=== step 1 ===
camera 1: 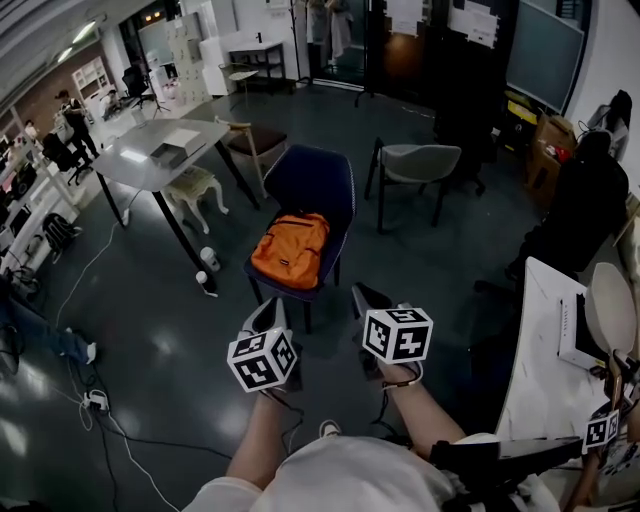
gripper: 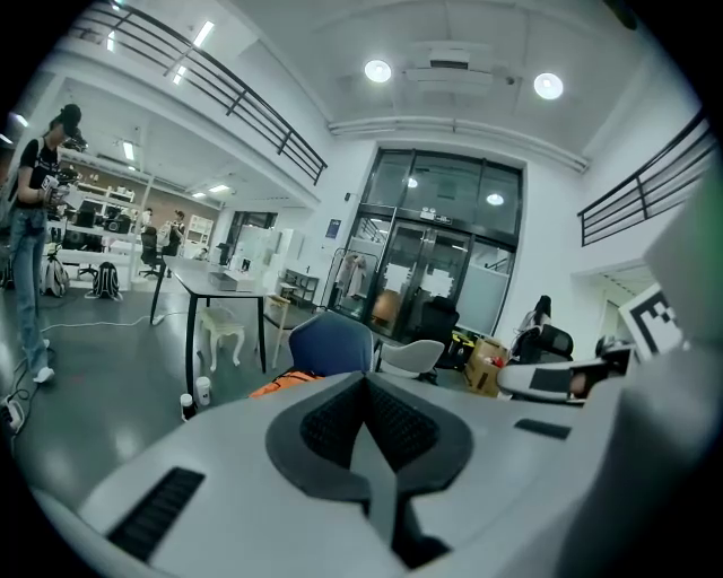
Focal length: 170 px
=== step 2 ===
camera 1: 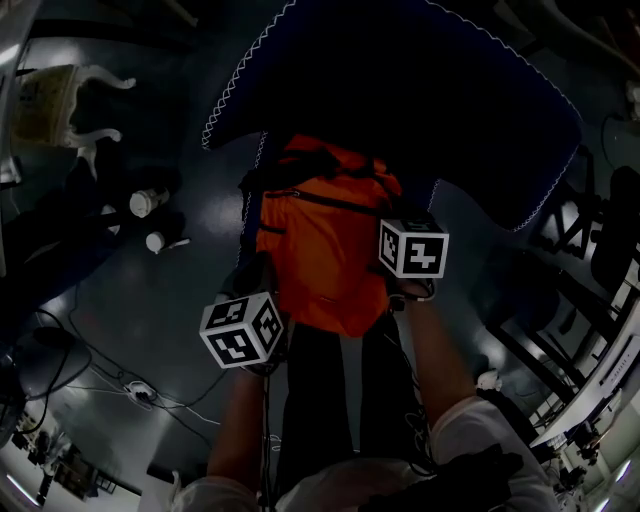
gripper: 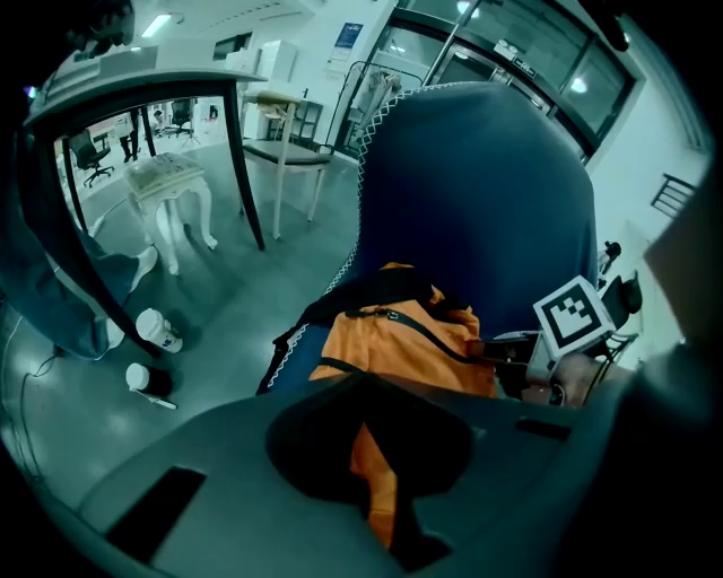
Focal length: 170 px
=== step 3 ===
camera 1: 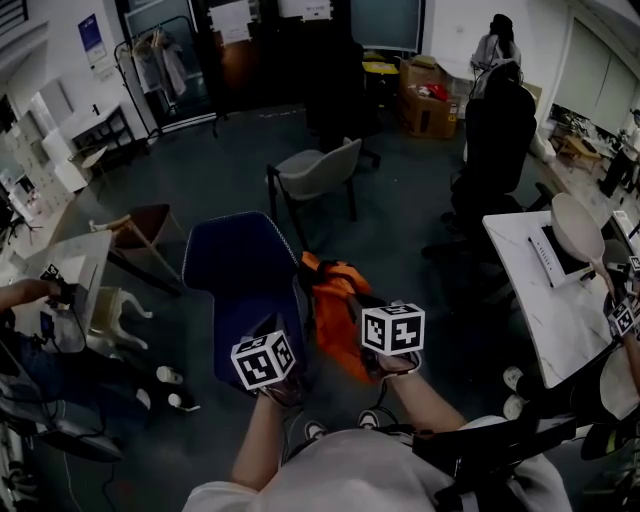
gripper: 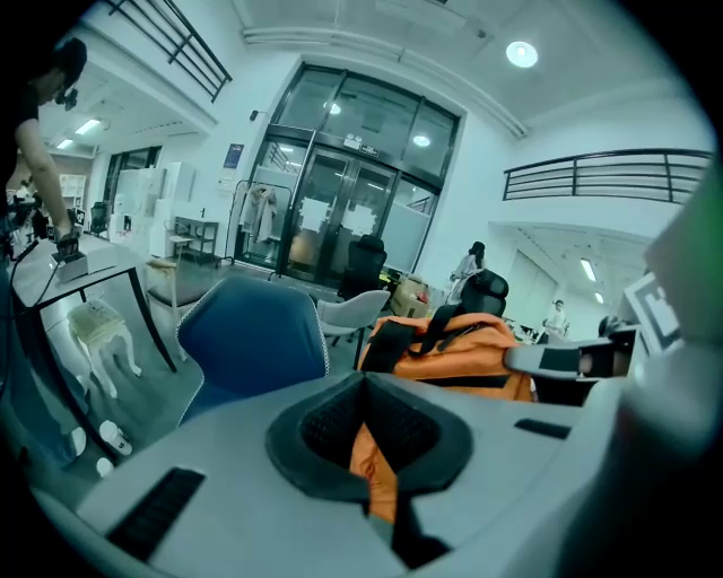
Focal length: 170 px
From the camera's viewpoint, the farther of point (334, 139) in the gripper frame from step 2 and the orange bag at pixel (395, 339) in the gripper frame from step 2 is point (334, 139) in the gripper frame from step 2.
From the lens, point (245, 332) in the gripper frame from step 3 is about 1.4 ft away.
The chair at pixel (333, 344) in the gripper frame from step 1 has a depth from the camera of 2.7 ft.
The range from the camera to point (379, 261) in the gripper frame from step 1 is 11.9 ft.
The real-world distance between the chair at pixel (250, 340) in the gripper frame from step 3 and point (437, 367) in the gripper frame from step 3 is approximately 1.6 ft.
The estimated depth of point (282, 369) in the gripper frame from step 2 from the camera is 0.6 ft.
